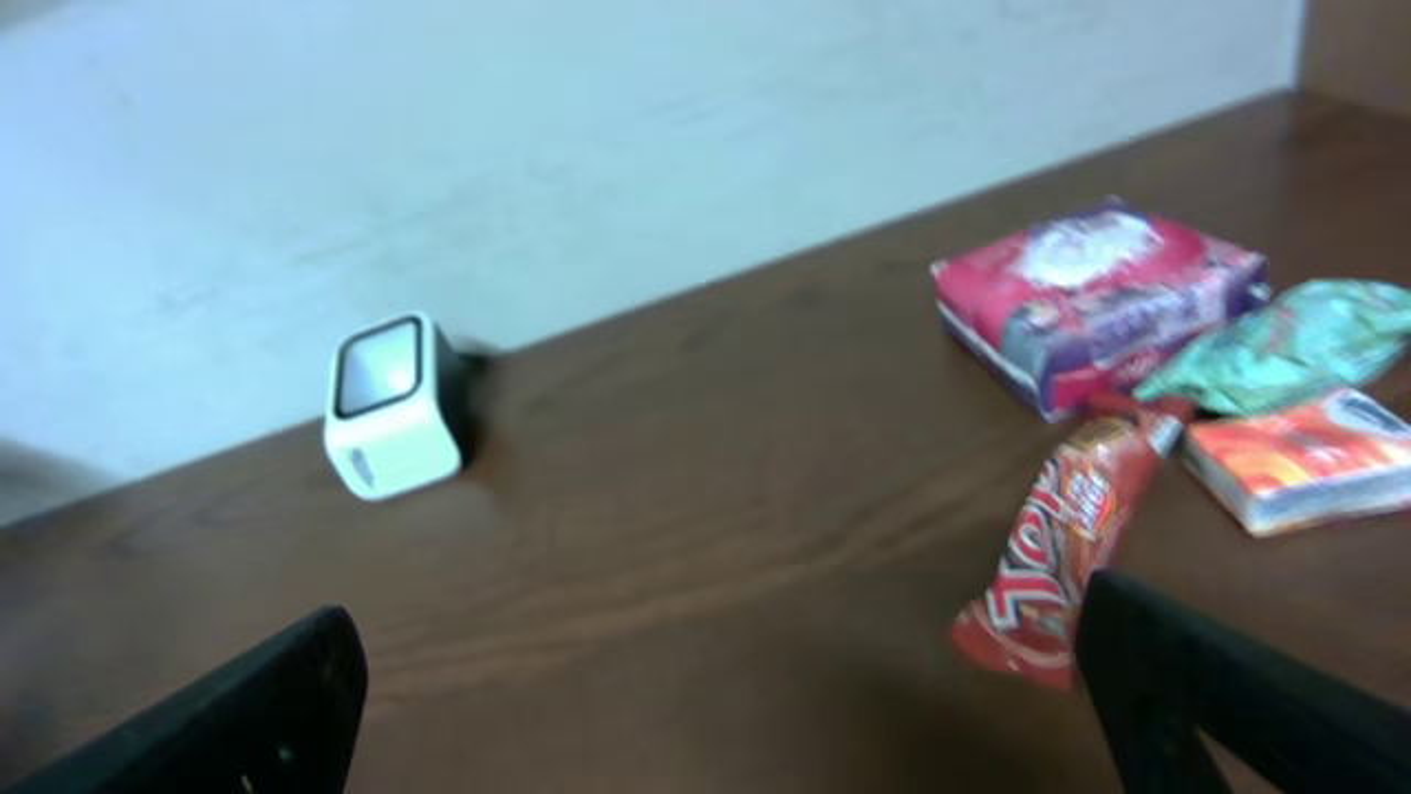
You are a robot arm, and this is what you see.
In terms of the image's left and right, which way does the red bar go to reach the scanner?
left

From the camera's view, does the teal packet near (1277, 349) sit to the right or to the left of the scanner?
right

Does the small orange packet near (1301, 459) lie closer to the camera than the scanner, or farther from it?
closer

